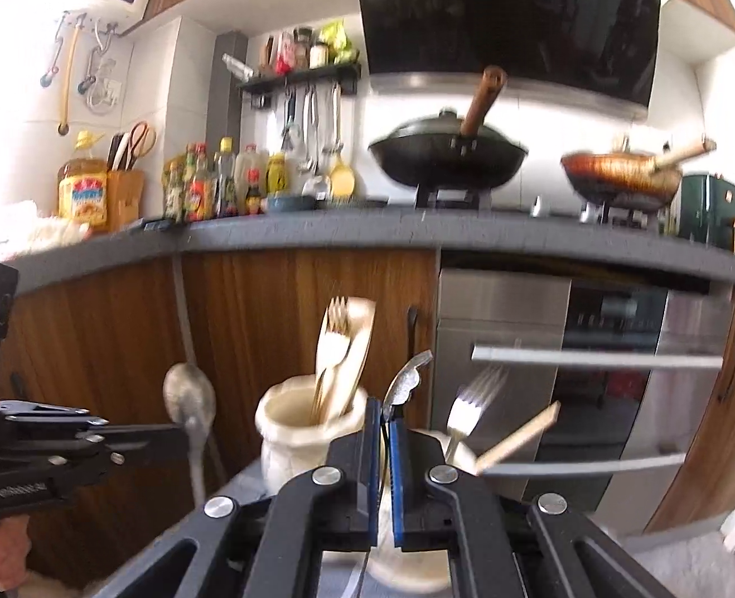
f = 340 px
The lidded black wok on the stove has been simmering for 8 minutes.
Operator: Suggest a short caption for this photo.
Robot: A robotic gripper handles cutlery in a home kitchen.
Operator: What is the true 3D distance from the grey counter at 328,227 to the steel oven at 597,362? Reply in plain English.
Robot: The actual distance between the grey counter at 328,227 and the steel oven at 597,362 is close to 43.8 cm.
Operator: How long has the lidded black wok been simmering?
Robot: 8 minutes
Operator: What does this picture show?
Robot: A robotic gripper holds a metal utensil near pale containers of cutlery in a kitchen with wooden cabinets, a grey counter and pans on the stove.
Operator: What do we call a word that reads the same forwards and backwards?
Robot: A palindrome
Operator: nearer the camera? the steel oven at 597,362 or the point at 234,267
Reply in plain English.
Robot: Comparing the steel oven at 597,362 and the point at 234,267, the smaller distance from the camera belongs to the steel oven at 597,362.
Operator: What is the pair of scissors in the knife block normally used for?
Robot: Scissors are normally used for cutting things such as food packaging, herbs or paper.
